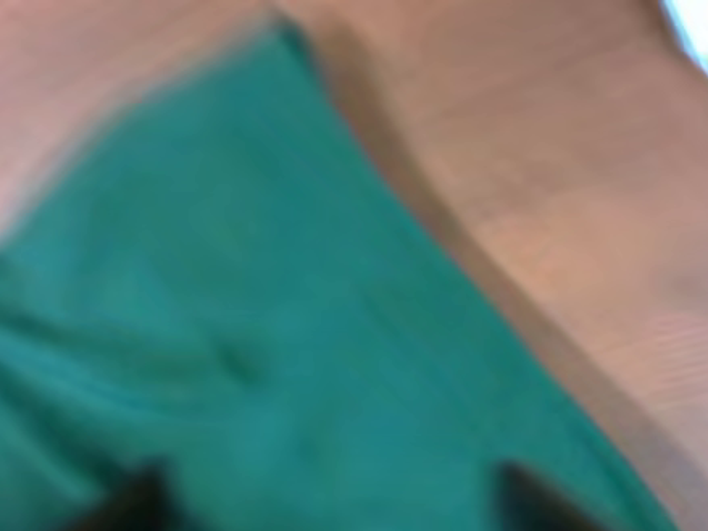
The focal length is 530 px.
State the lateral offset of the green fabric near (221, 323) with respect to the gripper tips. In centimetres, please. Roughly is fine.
Left by 7 centimeters
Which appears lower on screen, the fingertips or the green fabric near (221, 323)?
The fingertips
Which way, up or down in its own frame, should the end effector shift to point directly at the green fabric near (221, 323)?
Down
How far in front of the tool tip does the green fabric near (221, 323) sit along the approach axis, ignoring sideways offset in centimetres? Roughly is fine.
About 18 centimeters
